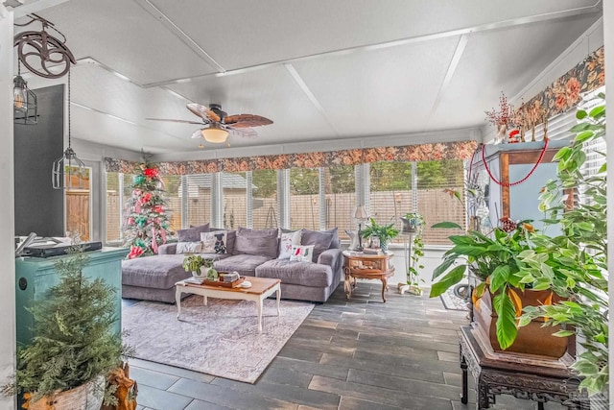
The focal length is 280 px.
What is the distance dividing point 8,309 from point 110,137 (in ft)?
15.0

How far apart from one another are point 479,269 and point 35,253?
2109 millimetres

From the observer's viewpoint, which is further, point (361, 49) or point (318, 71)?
point (318, 71)

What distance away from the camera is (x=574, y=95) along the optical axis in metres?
2.02

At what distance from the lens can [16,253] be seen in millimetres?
1292

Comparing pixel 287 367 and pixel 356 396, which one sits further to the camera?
pixel 287 367

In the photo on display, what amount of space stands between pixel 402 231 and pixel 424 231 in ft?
2.22

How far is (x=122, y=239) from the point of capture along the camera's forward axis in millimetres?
5656

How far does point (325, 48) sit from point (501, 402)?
2.80 meters

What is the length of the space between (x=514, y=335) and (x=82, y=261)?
187 cm

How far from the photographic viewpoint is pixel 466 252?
3.72 ft

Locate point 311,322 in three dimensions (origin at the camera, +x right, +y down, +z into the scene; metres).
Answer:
(0.05, 1.35, 3.18)

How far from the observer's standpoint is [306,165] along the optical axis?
5.19 meters

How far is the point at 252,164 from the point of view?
18.2ft

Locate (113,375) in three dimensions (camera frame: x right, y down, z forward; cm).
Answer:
(-96, 84, 136)

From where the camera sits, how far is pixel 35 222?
1.63m

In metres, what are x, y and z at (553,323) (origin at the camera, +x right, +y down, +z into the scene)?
(0.84, 0.40, 0.94)

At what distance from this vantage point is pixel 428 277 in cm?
457

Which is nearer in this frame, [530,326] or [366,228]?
[530,326]

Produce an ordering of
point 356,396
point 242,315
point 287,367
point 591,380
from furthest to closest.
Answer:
1. point 242,315
2. point 287,367
3. point 356,396
4. point 591,380

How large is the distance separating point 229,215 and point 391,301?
142 inches

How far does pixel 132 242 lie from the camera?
17.9 ft

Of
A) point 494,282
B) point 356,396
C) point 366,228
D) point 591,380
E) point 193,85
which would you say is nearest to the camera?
point 591,380
